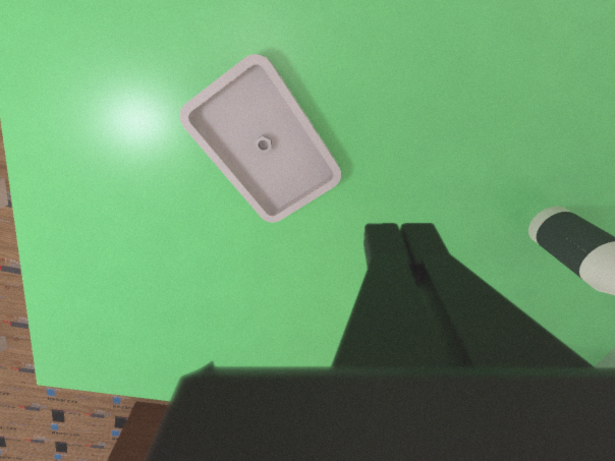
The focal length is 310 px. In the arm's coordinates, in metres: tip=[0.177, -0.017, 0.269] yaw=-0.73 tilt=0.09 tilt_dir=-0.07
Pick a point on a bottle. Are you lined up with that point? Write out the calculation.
Bottle: pixel (594, 254)
Spot straight below the gripper: (332, 112)
Error right in the image ≈ 0.256 m
Error up in the image ≈ -0.130 m
Image right, in the arm's axes = (cos(yaw), sin(yaw)) = (cos(-0.73), sin(-0.73)) = (0.745, -0.667)
Image up, in the arm's axes = (-sin(yaw), cos(yaw)) = (0.667, 0.745)
Move = error right * image right + error up * image up = 0.256 * (0.745, -0.667) + (-0.130) * (0.667, 0.745) = (0.104, -0.268) m
Goal = tip + move = (0.177, -0.017) + (0.104, -0.268) = (0.281, -0.285) m
Distance to move = sqrt(0.104^2 + (-0.268)^2) = 0.287 m
Lined up (within 0.02 m)? 0.287 >= 0.02, so no
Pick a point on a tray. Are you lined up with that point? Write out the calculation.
Tray: pixel (254, 115)
Spot straight below the gripper: (332, 112)
Error right in the image ≈ -0.079 m
Error up in the image ≈ -0.001 m
Image right, in the arm's axes = (cos(yaw), sin(yaw)) = (cos(-0.73), sin(-0.73)) = (0.745, -0.667)
Image up, in the arm's axes = (-sin(yaw), cos(yaw)) = (0.667, 0.745)
Move = error right * image right + error up * image up = -0.079 * (0.745, -0.667) + (-0.001) * (0.667, 0.745) = (-0.060, 0.052) m
Goal = tip + move = (0.177, -0.017) + (-0.060, 0.052) = (0.117, 0.035) m
Distance to move = sqrt((-0.060)^2 + 0.052^2) = 0.079 m
Lined up (within 0.02 m)? 0.079 >= 0.02, so no
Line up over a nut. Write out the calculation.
Nut: pixel (263, 149)
Spot straight below the gripper: (332, 112)
Error right in the image ≈ -0.073 m
Error up in the image ≈ -0.034 m
Image right, in the arm's axes = (cos(yaw), sin(yaw)) = (cos(-0.73), sin(-0.73)) = (0.745, -0.667)
Image up, in the arm's axes = (-sin(yaw), cos(yaw)) = (0.667, 0.745)
Move = error right * image right + error up * image up = -0.073 * (0.745, -0.667) + (-0.034) * (0.667, 0.745) = (-0.077, 0.023) m
Goal = tip + move = (0.177, -0.017) + (-0.077, 0.023) = (0.100, 0.006) m
Distance to move = sqrt((-0.077)^2 + 0.023^2) = 0.080 m
Already lined up (within 0.02 m)? 0.080 >= 0.02, so no
